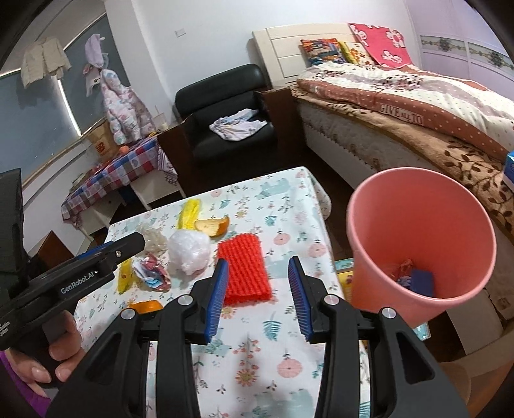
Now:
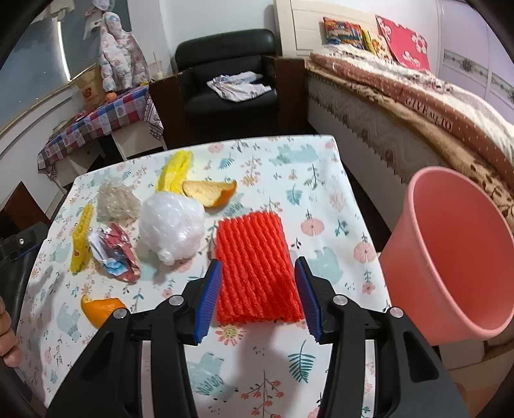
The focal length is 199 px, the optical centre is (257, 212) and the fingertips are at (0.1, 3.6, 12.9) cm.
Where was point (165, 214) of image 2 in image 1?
[184, 242]
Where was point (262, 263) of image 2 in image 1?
[243, 264]
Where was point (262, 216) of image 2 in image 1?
[244, 236]
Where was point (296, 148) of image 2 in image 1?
[274, 183]
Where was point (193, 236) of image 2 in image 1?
[203, 254]
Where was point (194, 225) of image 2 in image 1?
[203, 247]
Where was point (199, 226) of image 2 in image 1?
[207, 248]
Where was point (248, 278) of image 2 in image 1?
[235, 274]
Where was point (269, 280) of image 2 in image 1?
[247, 274]
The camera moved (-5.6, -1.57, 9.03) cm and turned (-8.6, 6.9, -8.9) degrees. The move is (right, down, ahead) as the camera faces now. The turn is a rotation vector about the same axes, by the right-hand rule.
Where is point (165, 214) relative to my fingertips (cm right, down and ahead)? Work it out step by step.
Same point in image 1: (184, 242)
Lens distortion: too large to triangulate
Estimated depth ≈ 14.9 cm
Right of the camera ≈ -7.5 cm
Down from the camera ≈ 0.2 cm
Offset = (right, down, depth) − fingertips = (-7.5, 0.2, 14.9) − (0.1, 3.6, 12.9) = (-7.6, -3.4, 2.0) cm
Would closing now pinch that exact spot? no
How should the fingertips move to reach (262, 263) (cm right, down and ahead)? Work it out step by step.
Same point in image 1: (243, 264)
Lens distortion: small
Corrected for the turn = (243, 264) rotated by (8.6, -6.9, 8.9) degrees = (214, 229)
Shift in x = 214 − 262 = -48 px
Pixels from centre = 214 − 257 = -43 px
Depth = (focal length × move right − pixels from centre × move ahead) / shift = (199 × (-5.6) − (-43) × 9.03) / (-48) = (-1114.4 − (-388.29)) / (-48) = -726.11 / (-48) = 15.1 cm
Right of the camera = (x − centre x) × depth / focal length = (262 − 257) × 15.1 / 199 = 0.4 cm
Down from the camera = (y − centre y) × depth / focal length = (263 − 212) × 15.1 / 199 = 3.9 cm
Offset = (right, down, depth) − fingertips = (0.4, 3.9, 15.1) − (0.1, 3.6, 12.9) = (0.3, 0.3, 2.2) cm
Would closing now pinch that exact spot? no
